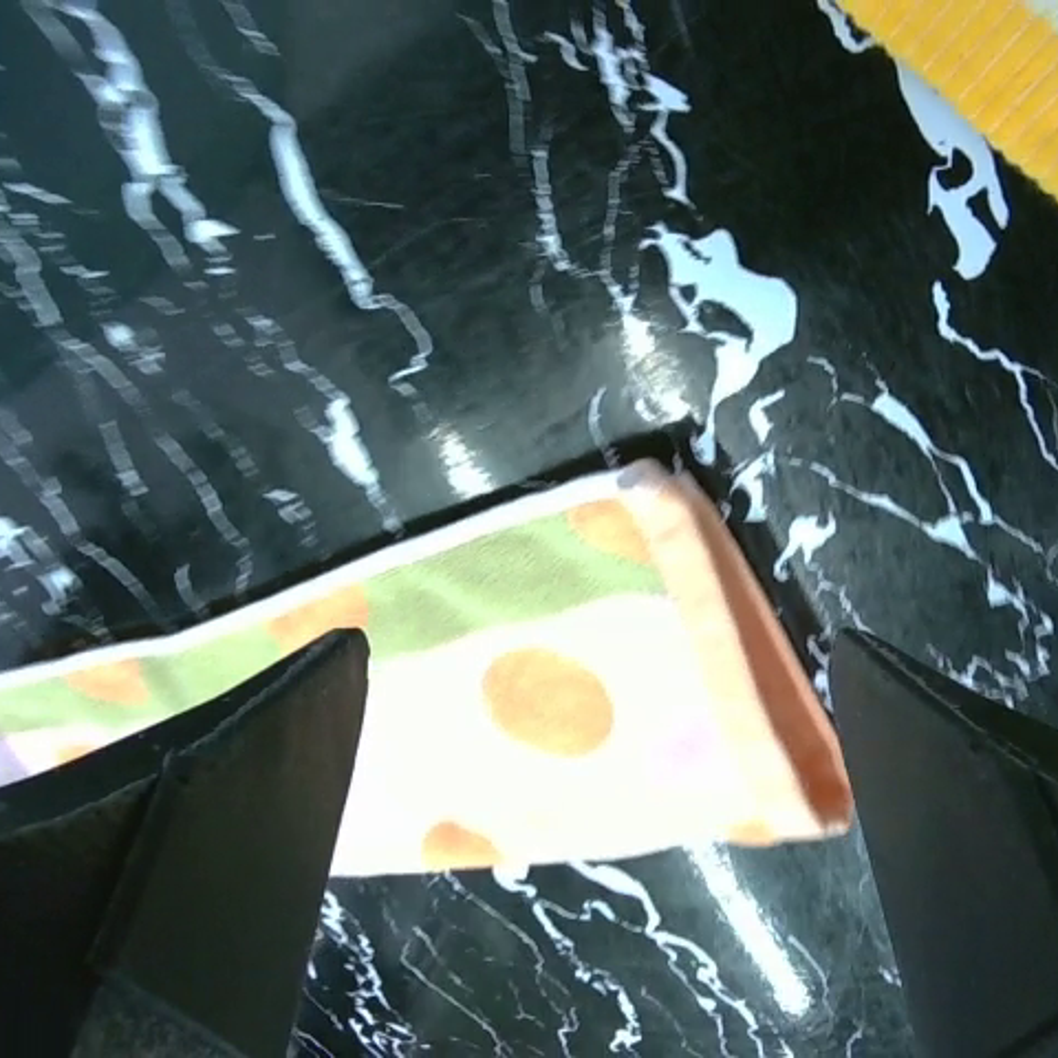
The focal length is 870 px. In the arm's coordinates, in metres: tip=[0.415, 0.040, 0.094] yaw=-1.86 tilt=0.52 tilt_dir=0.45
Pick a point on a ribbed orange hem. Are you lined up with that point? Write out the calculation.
Ribbed orange hem: pixel (990, 56)
Going straight down, the gripper lands at: (720, 464)
Gap right in the picture ≈ 0.047 m
Gap up in the picture ≈ 0.090 m
Picture right, in the arm's axes = (cos(yaw), sin(yaw)) = (cos(-1.86), sin(-1.86)) = (-0.285, -0.958)
Picture up, in the arm's axes = (-sin(yaw), cos(yaw)) = (0.958, -0.285)
Move = gap right × picture right + gap up × picture up = 0.047 × (-0.285, -0.958) + 0.090 × (0.958, -0.285) = (0.073, -0.071) m
Goal = tip + move = (0.415, 0.040) + (0.073, -0.071) = (0.488, -0.031) m
Length of the move = √(0.073² + (-0.071)²) = 0.102 m
Lined up (within 0.02 m)? 0.102 ≥ 0.02, so no
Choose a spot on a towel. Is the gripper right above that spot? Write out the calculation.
Towel: pixel (589, 695)
Going straight down, the gripper lands at: (720, 464)
Gap right in the picture ≈ -0.038 m
Gap up in the picture ≈ -0.085 m
Picture right, in the arm's axes = (cos(yaw), sin(yaw)) = (cos(-1.86), sin(-1.86)) = (-0.285, -0.958)
Picture up, in the arm's axes = (-sin(yaw), cos(yaw)) = (0.958, -0.285)
Move = gap right × picture right + gap up × picture up = -0.038 × (-0.285, -0.958) + (-0.085) × (0.958, -0.285) = (-0.071, 0.061) m
Goal = tip + move = (0.415, 0.040) + (-0.071, 0.061) = (0.344, 0.101) m
Length of the move = √((-0.071)² + 0.061²) = 0.094 m
Lined up (within 0.02 m)? 0.094 ≥ 0.02, so no
